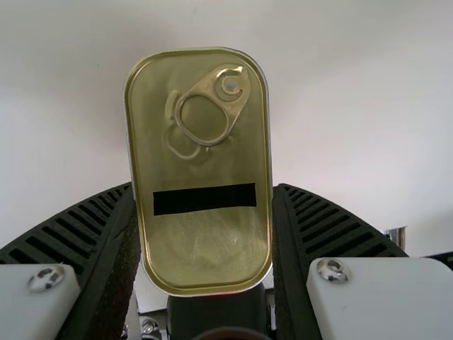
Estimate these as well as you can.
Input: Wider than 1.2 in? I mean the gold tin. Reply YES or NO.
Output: YES
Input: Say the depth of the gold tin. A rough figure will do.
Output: The gold tin lies at roughly 4 in from the camera.
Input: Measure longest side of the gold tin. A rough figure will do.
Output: The overall length of the gold tin works out to 4 in.
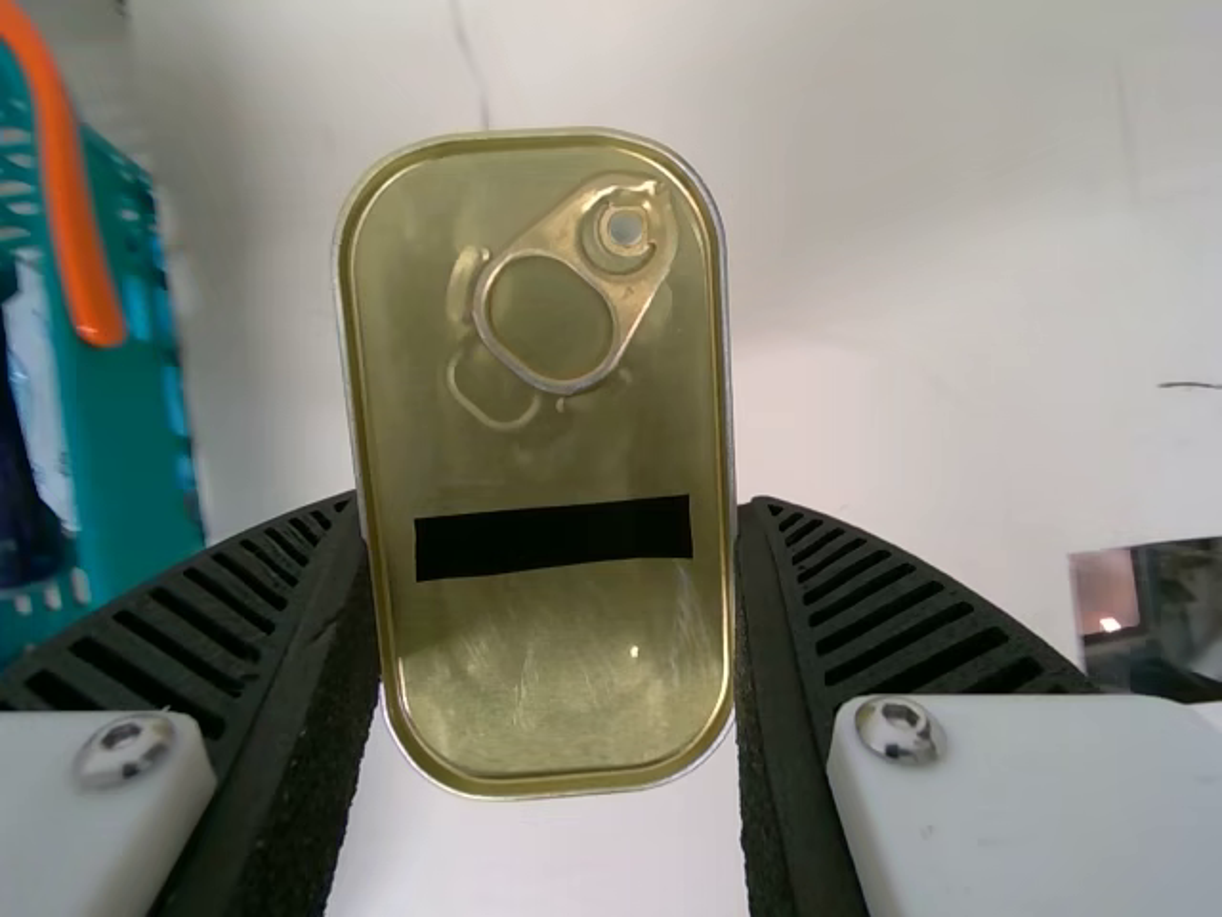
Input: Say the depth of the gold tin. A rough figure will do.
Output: The gold tin lies at roughly 5 in from the camera.
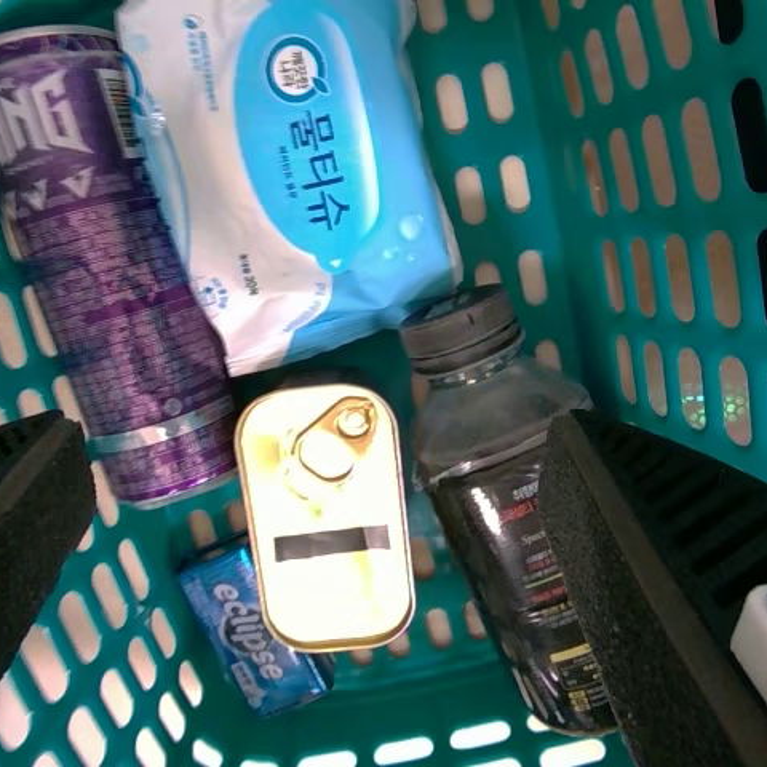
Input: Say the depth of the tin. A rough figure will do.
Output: The tin lies at roughly 9 in from the camera.
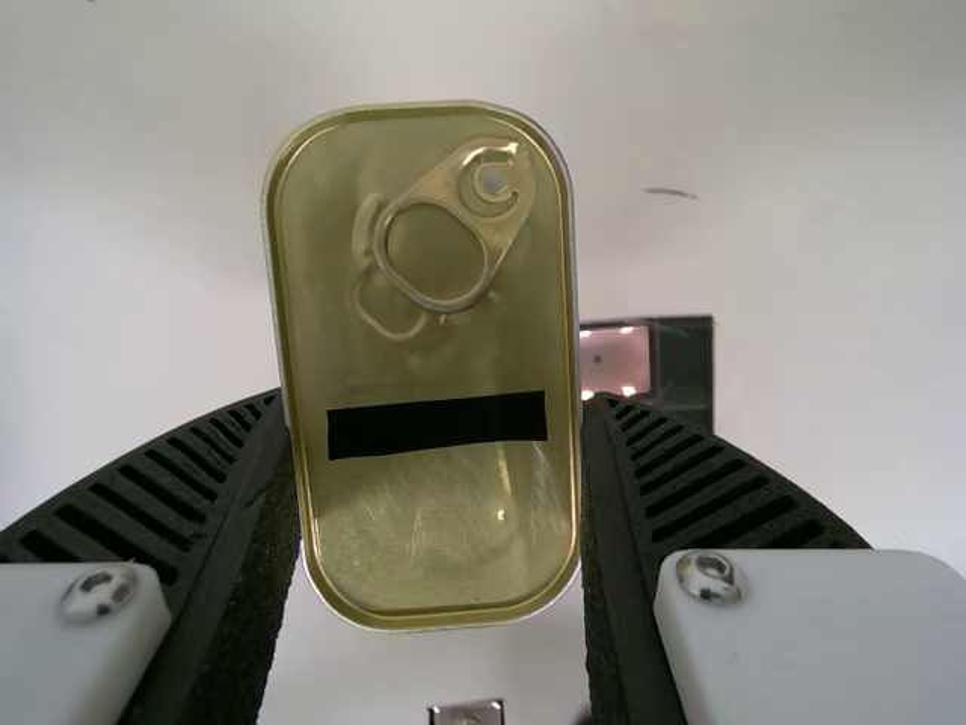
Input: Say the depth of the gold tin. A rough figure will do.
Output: The gold tin lies at roughly 4 in from the camera.
